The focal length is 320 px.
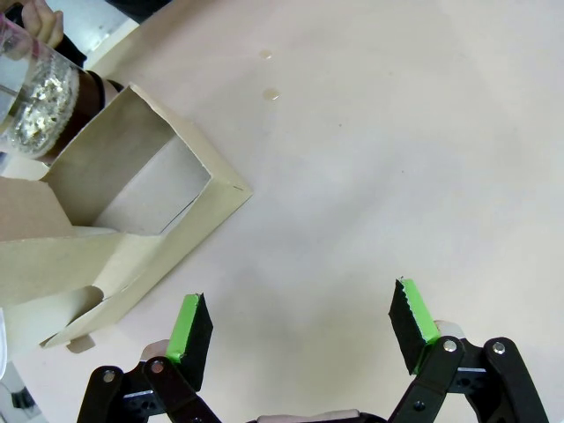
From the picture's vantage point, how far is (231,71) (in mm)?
257

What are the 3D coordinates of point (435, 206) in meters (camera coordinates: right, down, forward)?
(0.118, -0.007, 0.226)

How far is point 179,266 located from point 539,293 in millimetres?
312

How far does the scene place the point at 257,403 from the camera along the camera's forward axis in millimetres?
236

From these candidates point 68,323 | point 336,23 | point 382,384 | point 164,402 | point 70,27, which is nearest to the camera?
point 164,402

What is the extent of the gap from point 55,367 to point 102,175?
9.39 inches

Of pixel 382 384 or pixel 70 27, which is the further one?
pixel 70 27

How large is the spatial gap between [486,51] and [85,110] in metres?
0.346

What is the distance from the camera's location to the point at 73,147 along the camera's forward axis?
0.581ft

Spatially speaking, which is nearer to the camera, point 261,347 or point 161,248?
point 161,248

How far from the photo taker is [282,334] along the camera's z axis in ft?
0.777

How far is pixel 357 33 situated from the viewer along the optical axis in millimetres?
243

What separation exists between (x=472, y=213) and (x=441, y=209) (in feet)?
0.093

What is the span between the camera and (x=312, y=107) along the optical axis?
0.244 meters

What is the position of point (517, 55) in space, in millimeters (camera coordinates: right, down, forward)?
(227, -155, 218)

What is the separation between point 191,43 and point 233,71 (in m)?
0.059

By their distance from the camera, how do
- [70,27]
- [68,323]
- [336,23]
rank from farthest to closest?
[70,27], [336,23], [68,323]

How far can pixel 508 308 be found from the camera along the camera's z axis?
21.0cm

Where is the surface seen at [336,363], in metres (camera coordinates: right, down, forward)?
(0.042, 0.115, 0.229)

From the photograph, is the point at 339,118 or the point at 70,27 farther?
the point at 70,27

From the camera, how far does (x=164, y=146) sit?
0.262m

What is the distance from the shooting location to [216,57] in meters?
0.260

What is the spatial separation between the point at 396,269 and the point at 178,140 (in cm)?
20.6
